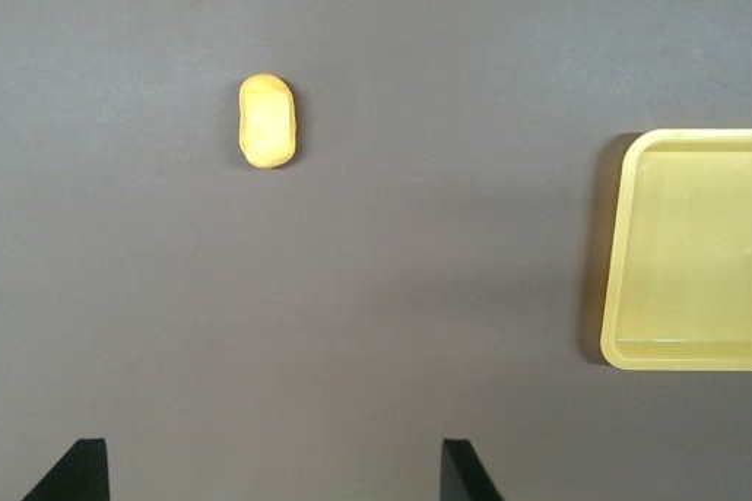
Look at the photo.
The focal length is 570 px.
To pick up the potato, how wide is it across?
1) 2.9 centimetres 2) 11.6 centimetres 3) 5.8 centimetres
Answer: 3
How long is the potato please?
1) 19.2 centimetres 2) 9.1 centimetres
Answer: 2
Quick one: depth of the tray?
1) 100.3 centimetres 2) 59.5 centimetres
Answer: 2
How much distance lies between the potato at pixel (x=267, y=121) and the tray at pixel (x=618, y=260), point to point?
1) 39.3 centimetres 2) 159.0 centimetres 3) 79.1 centimetres
Answer: 1
